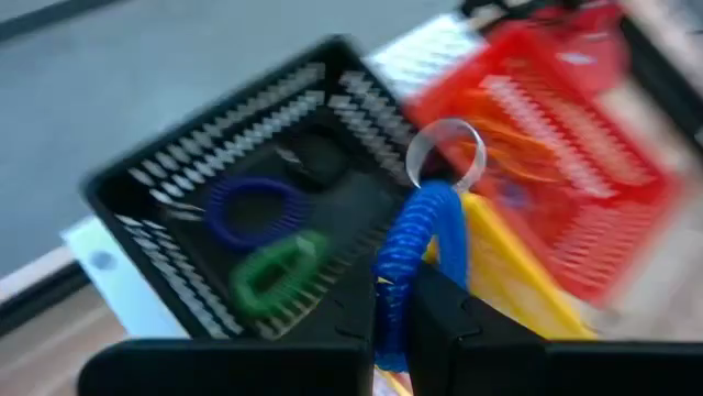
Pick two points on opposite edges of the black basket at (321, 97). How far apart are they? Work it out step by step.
Physical size: about 15.3 cm
Edges: (149, 282), (399, 107)
Size in pixels = sqrt((399 - 149)^2 + (282 - 107)^2) = 305 px
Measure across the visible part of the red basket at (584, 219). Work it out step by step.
Physical size: about 15.1 cm
Edges: (469, 62), (637, 252)
Size in pixels = sqrt((637 - 469)^2 + (252 - 62)^2) = 254 px
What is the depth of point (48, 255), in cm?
30.5
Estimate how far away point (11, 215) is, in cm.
103.1
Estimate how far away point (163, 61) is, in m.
1.26
